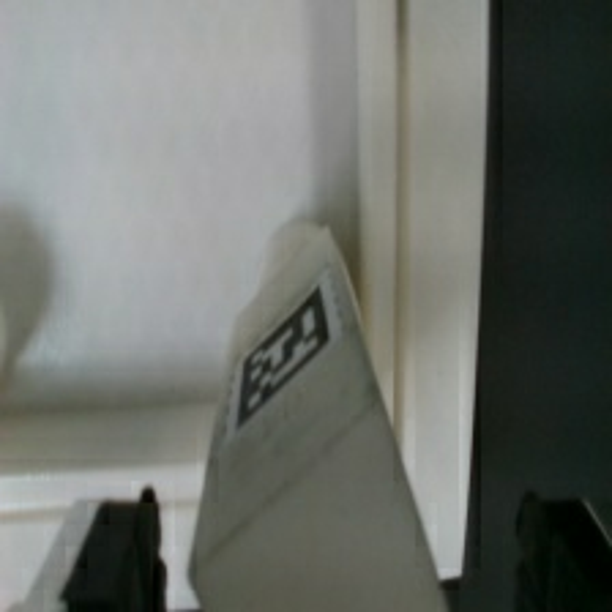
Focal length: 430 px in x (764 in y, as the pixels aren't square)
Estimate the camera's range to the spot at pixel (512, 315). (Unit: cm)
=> 15.2 centimetres
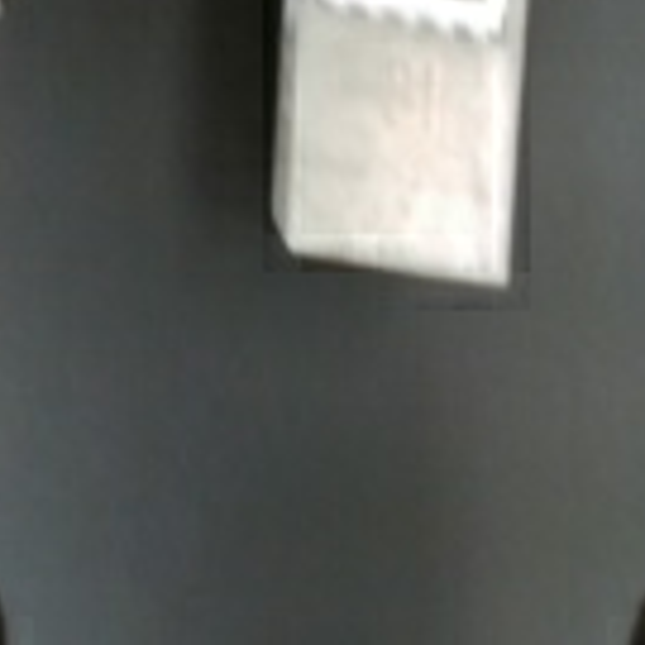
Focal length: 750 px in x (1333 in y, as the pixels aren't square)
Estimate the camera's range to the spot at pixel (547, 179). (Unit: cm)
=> 13.4 centimetres
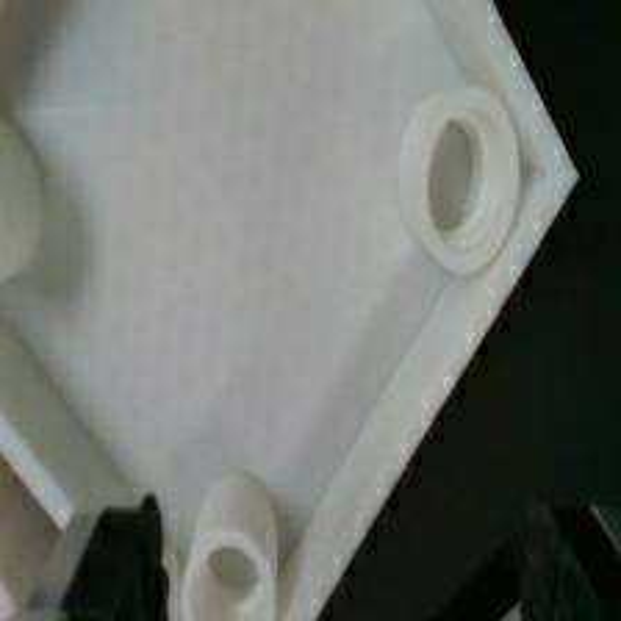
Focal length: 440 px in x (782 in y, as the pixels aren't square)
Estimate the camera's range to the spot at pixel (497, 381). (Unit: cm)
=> 17.8 centimetres
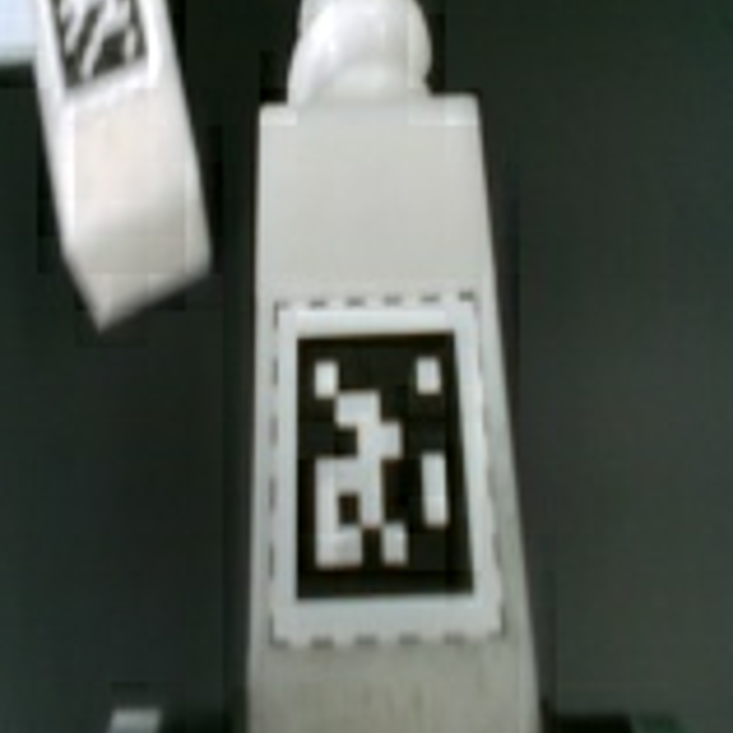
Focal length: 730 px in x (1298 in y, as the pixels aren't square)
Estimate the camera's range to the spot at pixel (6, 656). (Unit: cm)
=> 16.7 centimetres
